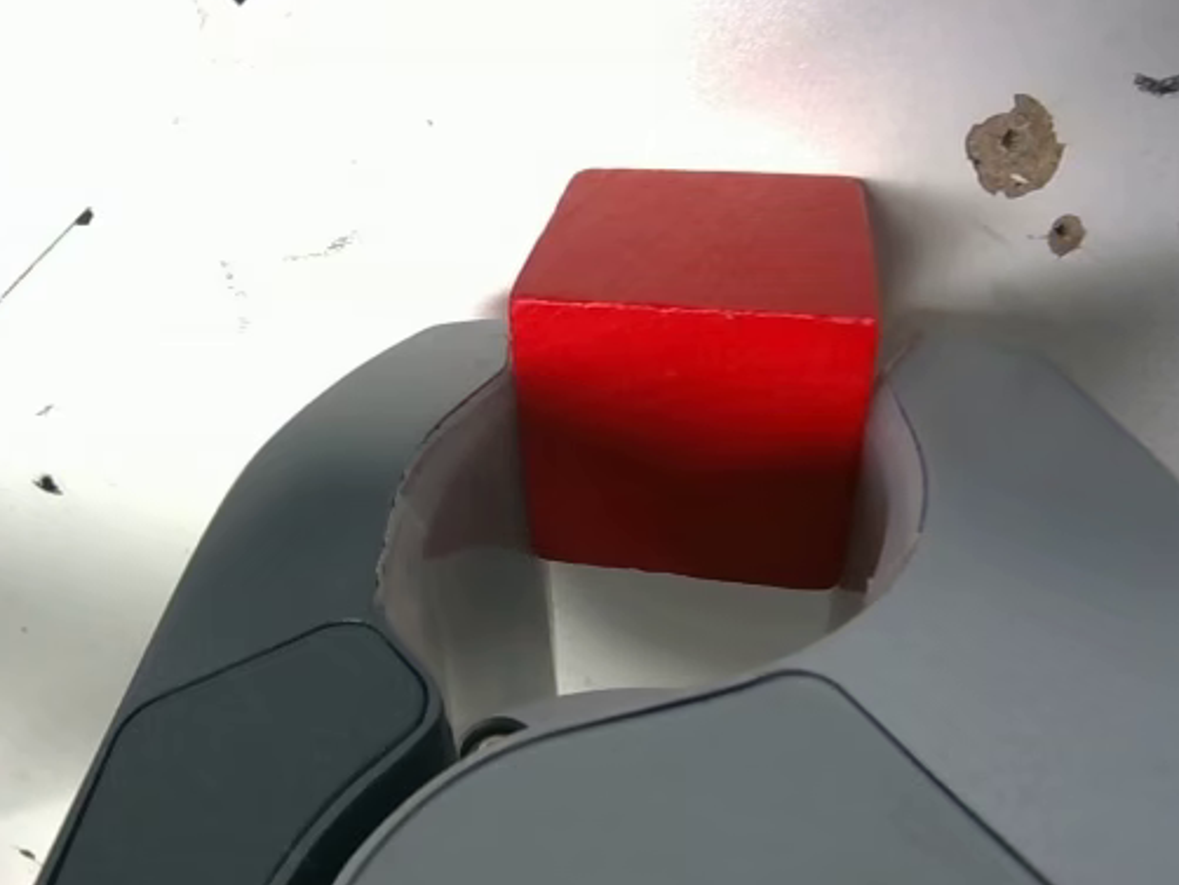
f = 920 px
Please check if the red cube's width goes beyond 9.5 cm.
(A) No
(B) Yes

A

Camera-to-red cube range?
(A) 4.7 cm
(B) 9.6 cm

B

